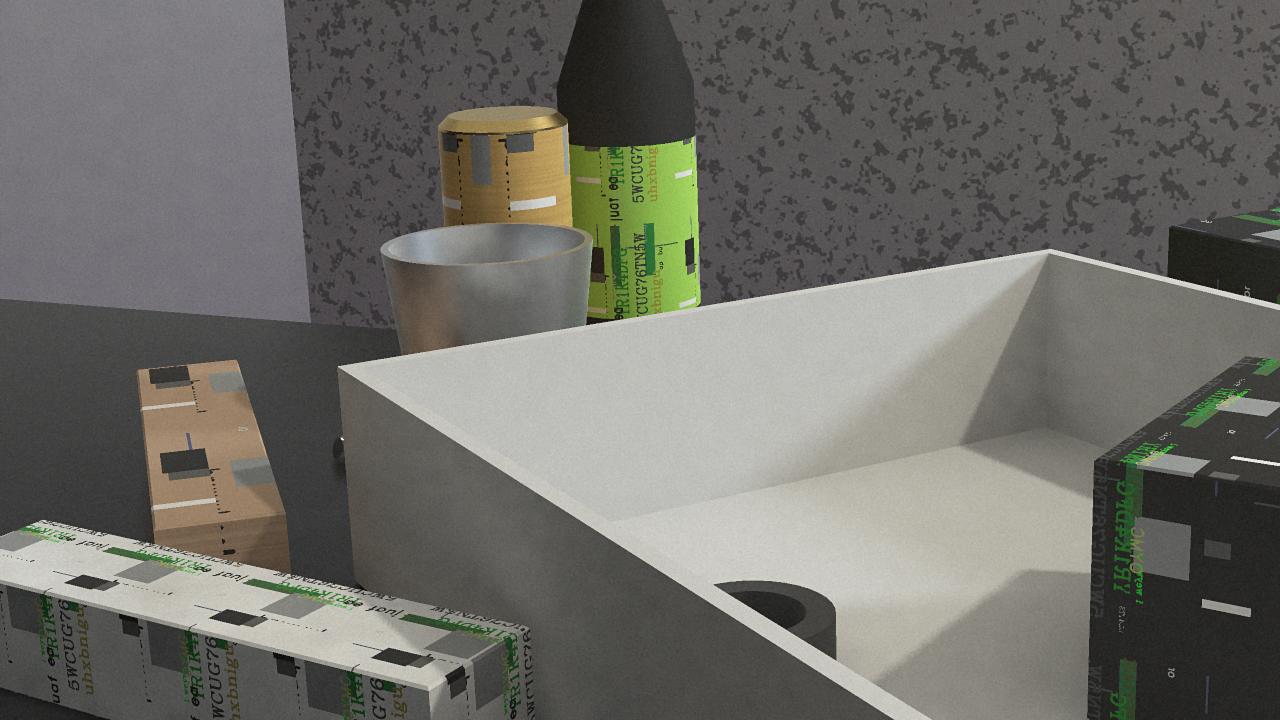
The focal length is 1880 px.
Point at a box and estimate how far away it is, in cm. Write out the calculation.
Position in the image: (210, 466)
Endpoints: (148, 478), (269, 465)
Apparent size = sqrt((269 - 148)**2 + (478 - 465)**2) = 122 px
Actual size ~ 4.0 cm
Distance from the camera = focal length * actual size / apparent size = 1880 * 4.0 / 122 = 61.6 cm
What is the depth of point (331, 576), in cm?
64.3
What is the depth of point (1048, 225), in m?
1.186
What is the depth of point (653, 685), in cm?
44.4
